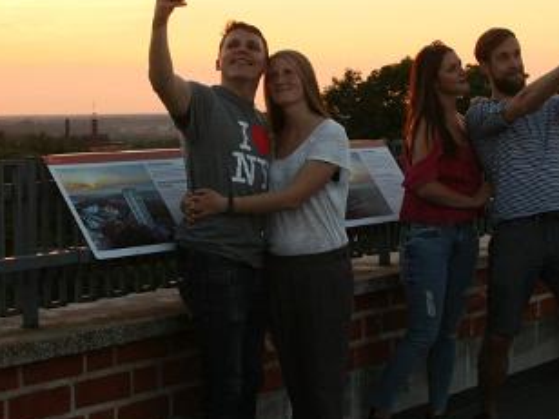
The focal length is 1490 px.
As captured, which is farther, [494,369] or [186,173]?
[494,369]

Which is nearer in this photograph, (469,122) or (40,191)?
(40,191)

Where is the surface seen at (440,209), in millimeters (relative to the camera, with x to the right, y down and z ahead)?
(737, 0, 6851)

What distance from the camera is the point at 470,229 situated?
23.0ft

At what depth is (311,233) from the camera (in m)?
5.73

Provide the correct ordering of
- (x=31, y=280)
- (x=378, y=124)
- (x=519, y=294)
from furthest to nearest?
(x=378, y=124) → (x=519, y=294) → (x=31, y=280)

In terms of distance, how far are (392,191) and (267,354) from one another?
4.79ft

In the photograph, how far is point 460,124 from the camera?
22.9ft

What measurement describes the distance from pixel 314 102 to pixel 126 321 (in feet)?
3.74

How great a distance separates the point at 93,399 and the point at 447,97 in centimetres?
225

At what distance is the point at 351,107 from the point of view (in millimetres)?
26914

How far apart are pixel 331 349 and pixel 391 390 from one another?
1.33 meters

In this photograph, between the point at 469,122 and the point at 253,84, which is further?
the point at 469,122

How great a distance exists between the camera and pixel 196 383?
20.6 feet

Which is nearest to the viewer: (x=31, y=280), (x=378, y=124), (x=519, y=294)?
(x=31, y=280)

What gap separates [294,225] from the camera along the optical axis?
572 cm

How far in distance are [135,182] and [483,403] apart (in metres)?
2.20

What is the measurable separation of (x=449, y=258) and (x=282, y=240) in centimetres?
148

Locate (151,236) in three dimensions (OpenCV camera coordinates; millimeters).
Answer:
(-522, 111, 6065)

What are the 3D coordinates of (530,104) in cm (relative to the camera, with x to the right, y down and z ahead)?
(110, -46, 653)

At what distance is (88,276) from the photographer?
239 inches

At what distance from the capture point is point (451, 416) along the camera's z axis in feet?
25.9

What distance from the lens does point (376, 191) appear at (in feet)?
25.0
